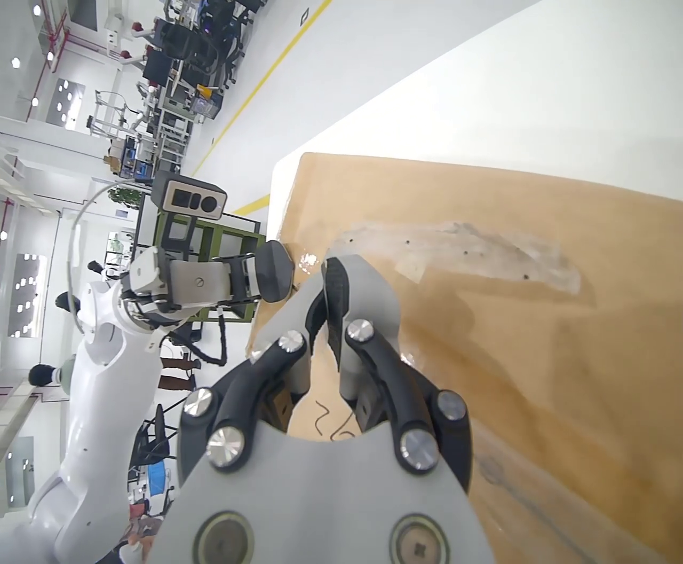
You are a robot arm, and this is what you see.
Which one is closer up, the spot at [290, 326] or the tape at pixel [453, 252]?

spot at [290, 326]

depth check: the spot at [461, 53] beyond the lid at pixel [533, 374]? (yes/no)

Yes.

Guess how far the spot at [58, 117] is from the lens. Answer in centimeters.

453.0

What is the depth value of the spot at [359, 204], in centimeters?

17.9

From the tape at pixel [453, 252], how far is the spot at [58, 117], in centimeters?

764.7

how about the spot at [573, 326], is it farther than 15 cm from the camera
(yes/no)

No.

